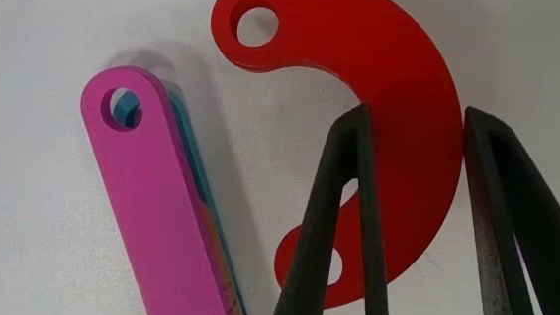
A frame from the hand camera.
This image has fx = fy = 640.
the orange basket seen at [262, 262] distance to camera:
Not found.
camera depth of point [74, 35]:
16 centimeters.
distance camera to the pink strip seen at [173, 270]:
15 centimeters.
